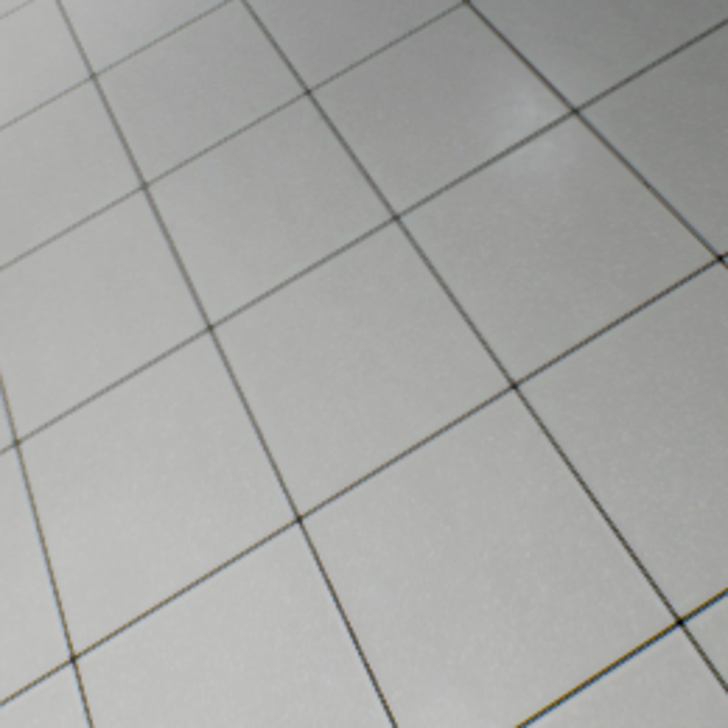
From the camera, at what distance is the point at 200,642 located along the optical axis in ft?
5.92

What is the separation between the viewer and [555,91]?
211 cm

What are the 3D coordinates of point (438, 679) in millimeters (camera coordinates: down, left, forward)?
(519, -126, 1677)

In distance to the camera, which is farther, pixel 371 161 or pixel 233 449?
pixel 371 161

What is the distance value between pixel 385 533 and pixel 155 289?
32.4 inches

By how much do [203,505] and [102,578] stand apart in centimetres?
24

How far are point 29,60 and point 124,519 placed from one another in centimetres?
154

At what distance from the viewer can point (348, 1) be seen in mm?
2414

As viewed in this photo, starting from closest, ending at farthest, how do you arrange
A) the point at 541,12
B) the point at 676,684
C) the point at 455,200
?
the point at 676,684, the point at 455,200, the point at 541,12

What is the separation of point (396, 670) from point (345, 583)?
0.17 m

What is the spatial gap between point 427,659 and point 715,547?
1.76ft

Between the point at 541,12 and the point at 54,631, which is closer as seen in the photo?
the point at 54,631

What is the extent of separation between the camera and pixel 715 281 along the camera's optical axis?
183cm

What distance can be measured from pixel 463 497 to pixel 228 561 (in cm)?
48

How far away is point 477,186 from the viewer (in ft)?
6.75

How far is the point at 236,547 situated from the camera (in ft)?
6.10

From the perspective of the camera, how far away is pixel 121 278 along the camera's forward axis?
2.20 metres

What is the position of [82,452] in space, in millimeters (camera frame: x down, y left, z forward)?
(173, 619, 2033)

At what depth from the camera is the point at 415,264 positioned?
79.3 inches

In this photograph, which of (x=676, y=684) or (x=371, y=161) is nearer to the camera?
(x=676, y=684)

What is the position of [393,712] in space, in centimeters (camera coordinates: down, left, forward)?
(57, -5, 167)

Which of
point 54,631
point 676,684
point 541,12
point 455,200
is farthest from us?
point 541,12

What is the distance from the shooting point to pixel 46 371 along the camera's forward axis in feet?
7.04
